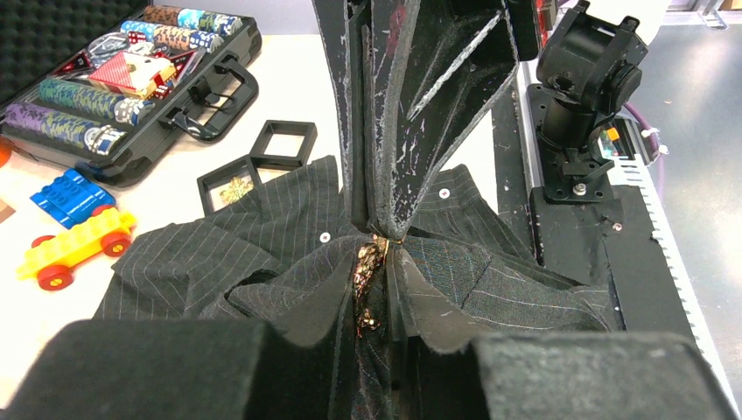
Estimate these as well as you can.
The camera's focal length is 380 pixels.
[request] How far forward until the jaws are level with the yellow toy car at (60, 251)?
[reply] 5.5 in.
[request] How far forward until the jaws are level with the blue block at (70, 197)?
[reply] 8.1 in.
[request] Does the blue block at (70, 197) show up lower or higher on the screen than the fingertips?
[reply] Higher.
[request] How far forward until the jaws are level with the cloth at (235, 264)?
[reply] 4.0 in.
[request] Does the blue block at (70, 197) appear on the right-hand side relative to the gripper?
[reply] No.
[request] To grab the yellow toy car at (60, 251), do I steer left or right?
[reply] Left.
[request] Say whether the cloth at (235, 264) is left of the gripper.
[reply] Yes.
